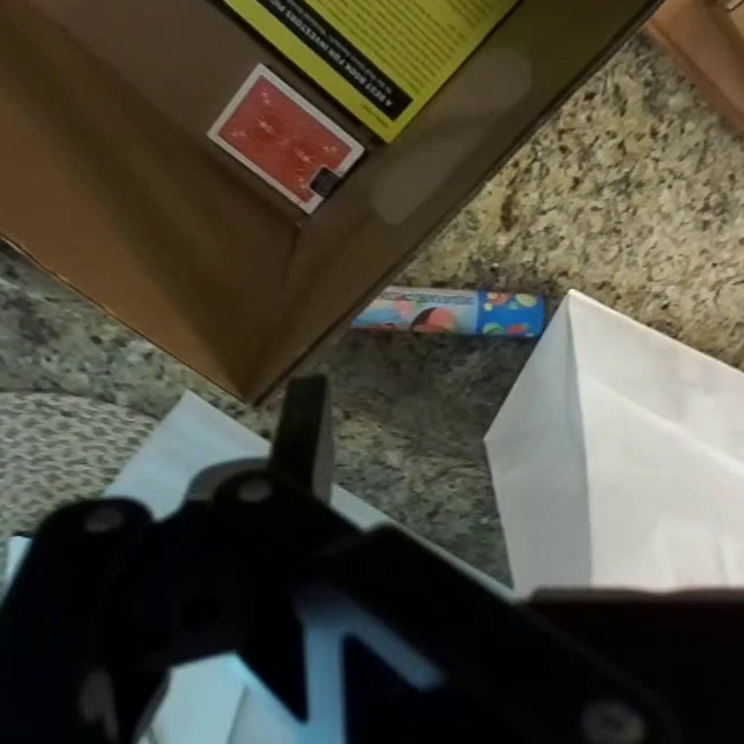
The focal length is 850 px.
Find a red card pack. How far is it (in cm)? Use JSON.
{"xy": [287, 138], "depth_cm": 59.4}
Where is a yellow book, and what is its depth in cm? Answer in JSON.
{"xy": [403, 0], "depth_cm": 52.8}
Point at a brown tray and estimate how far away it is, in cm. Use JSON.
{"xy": [727, 57], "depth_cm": 58.1}
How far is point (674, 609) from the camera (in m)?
0.096
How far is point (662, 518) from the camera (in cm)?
41.0
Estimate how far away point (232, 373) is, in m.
0.419
